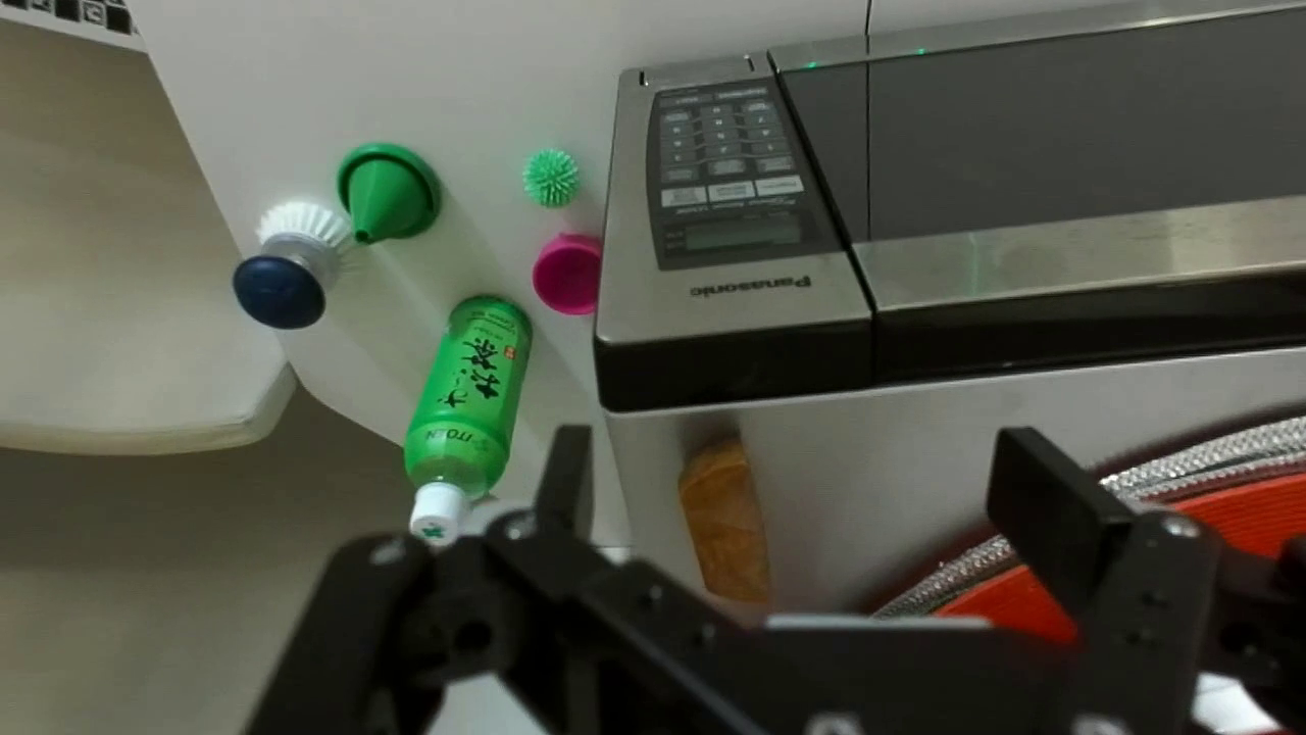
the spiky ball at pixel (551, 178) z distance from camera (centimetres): 50.0
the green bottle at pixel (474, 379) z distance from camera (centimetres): 51.0
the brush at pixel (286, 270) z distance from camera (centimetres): 49.5
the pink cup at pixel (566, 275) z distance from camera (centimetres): 54.1
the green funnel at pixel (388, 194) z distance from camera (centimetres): 49.7
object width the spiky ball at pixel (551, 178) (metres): 0.037
